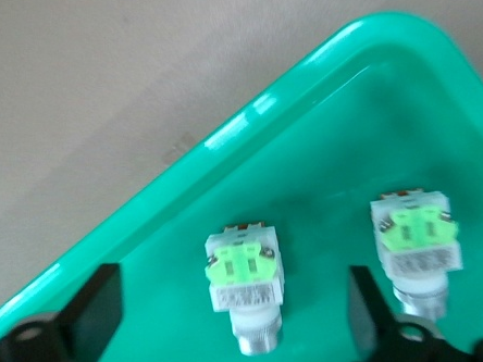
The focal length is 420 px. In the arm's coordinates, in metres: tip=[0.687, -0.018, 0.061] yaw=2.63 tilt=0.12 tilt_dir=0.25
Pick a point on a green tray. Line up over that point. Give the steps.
Green tray: pixel (346, 147)
Going straight down, the gripper lands at: (255, 207)
Gap right in the image ≈ 0.050 m
Gap up in the image ≈ 0.035 m
Image right, in the arm's axes = (cos(yaw), sin(yaw)) = (cos(2.63), sin(2.63)) = (-0.872, 0.490)
Image up, in the arm's axes = (-sin(yaw), cos(yaw)) = (-0.490, -0.872)
Move = gap right × image right + gap up × image up = 0.050 × (-0.872, 0.490) + 0.035 × (-0.490, -0.872) = (-0.061, -0.006) m
Target = tip + move = (0.687, -0.018) + (-0.061, -0.006) = (0.626, -0.024) m
Distance to move = √((-0.061)² + (-0.006)²) = 0.061 m
Lined up already (within 0.02 m)? 0.061 ≥ 0.02, so no
